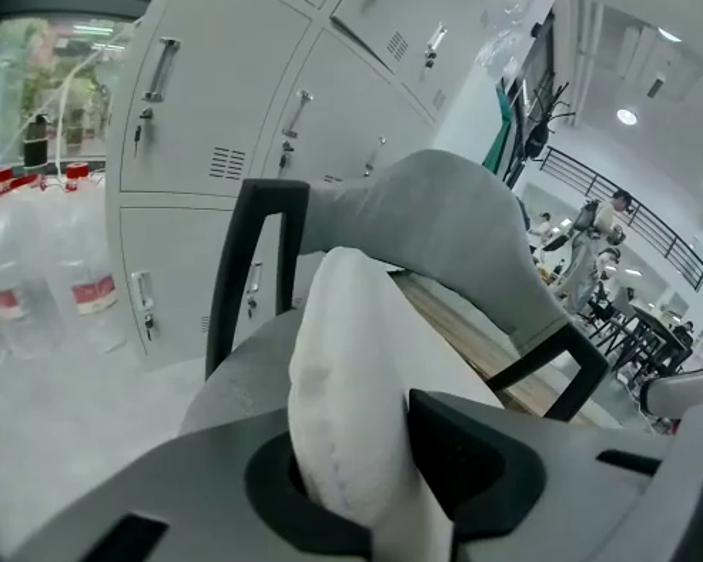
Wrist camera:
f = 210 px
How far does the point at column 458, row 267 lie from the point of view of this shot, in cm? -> 42.5 cm.
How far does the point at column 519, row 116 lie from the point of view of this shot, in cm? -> 233.2 cm.
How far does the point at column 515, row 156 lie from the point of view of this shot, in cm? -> 126.6 cm.
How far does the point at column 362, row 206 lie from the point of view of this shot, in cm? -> 37.8 cm.
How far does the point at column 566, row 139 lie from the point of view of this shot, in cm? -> 322.4 cm.
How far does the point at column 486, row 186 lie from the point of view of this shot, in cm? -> 38.4 cm.
